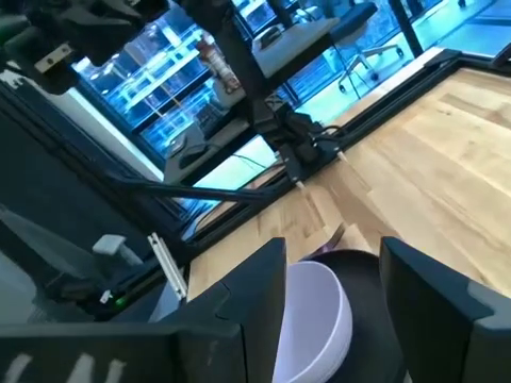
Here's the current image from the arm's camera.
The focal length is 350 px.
fingertip-to-bowl located at x=315, y=335 distance: 336 mm
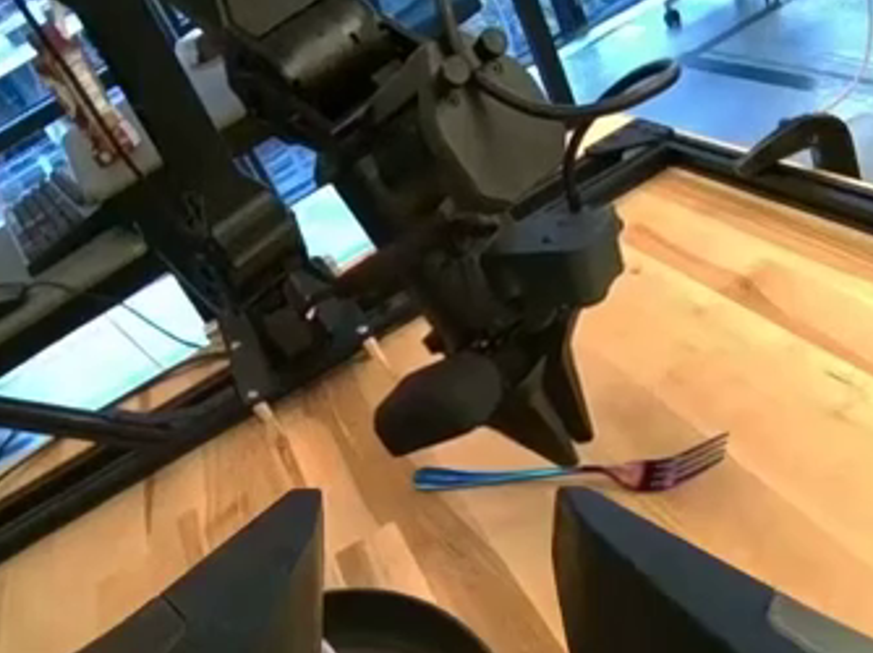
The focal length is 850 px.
fingertip-to-fork located at x=652, y=476 distance: 393 mm
